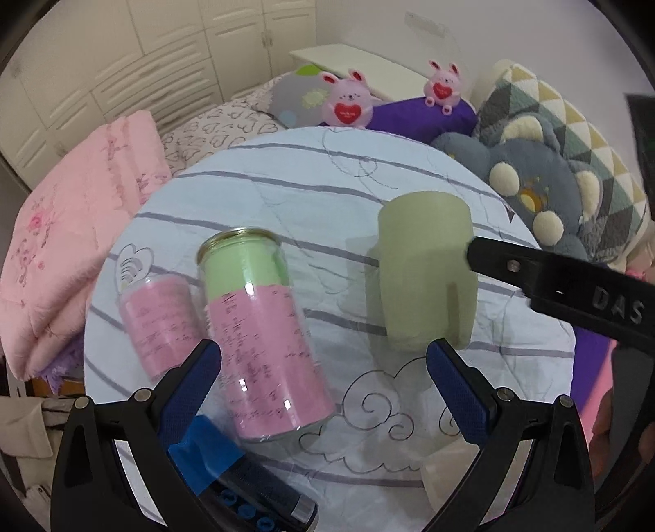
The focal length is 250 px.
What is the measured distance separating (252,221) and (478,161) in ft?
2.088

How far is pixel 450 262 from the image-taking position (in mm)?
144

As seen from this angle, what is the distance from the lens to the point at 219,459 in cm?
11.1

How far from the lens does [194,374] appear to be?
8.3 cm

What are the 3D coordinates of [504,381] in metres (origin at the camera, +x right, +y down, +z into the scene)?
(0.161, 0.099, 0.164)

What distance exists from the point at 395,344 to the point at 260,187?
0.201 m

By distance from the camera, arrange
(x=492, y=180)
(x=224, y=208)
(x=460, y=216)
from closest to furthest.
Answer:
(x=460, y=216)
(x=224, y=208)
(x=492, y=180)

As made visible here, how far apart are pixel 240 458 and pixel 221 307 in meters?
0.099

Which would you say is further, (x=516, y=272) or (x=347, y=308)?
(x=347, y=308)

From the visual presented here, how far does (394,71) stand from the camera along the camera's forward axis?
909mm

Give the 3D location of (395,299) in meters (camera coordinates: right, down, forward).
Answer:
(0.047, 0.019, 0.156)

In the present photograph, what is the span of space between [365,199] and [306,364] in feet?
0.563

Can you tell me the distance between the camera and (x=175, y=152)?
0.928 m

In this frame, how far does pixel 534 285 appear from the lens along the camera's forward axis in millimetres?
68

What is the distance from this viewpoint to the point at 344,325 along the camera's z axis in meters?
0.193

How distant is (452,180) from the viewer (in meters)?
0.257

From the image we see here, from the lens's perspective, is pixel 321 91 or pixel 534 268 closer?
pixel 534 268

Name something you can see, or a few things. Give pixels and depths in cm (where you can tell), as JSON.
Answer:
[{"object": "blue-capped dark bottle", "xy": [242, 483]}, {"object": "striped light-blue cloth", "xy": [311, 172], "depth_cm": 26.0}, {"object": "pale green cup", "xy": [426, 270], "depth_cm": 14.7}, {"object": "smaller pink cup", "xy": [160, 323], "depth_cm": 14.3}, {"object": "pink quilt", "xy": [70, 229]}]
